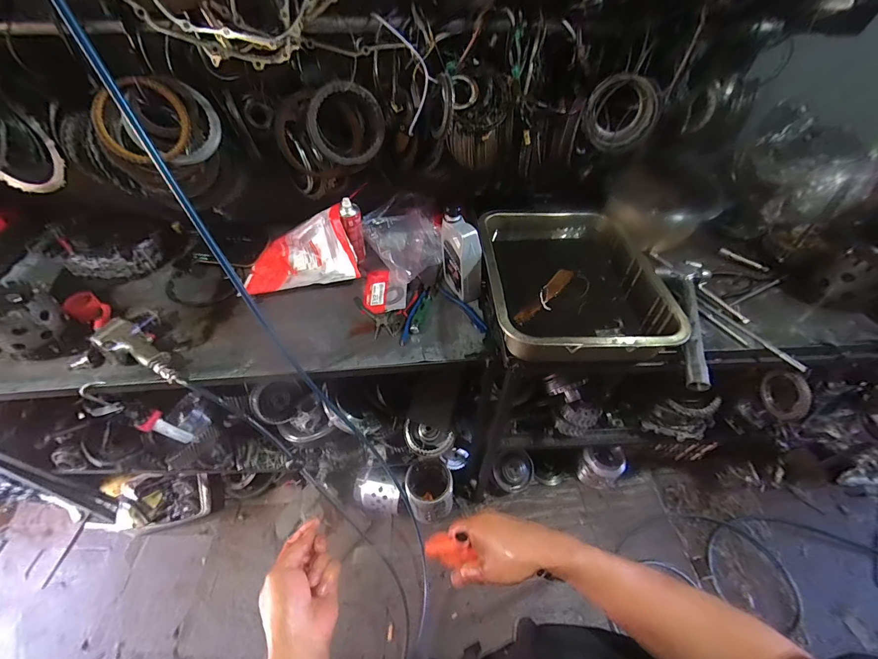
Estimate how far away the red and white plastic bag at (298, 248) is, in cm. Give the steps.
Endpoints: (244, 283), (353, 247)
Physical span ≈ 31.2 cm
Span in pixels = √((353 - 244)² + (283 - 247)²) = 115 px
Focal length ≈ 370 px
Depth = focal length · physical span / span in pixels = 370 · 31.2 / 115 = 100.4 cm
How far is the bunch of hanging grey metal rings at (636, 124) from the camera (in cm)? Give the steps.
Endpoints: (620, 72), (620, 151)
Physical span ≈ 18.4 cm
Span in pixels = 151 - 72 = 79 px
Depth = focal length · physical span / span in pixels = 370 · 18.4 / 79 = 86.2 cm
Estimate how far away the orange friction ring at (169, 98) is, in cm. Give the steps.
Endpoints: (91, 120), (190, 120)
Physical span ≈ 21.3 cm
Span in pixels = 190 - 91 = 99 px
Depth = focal length · physical span / span in pixels = 370 · 21.3 / 99 = 79.6 cm
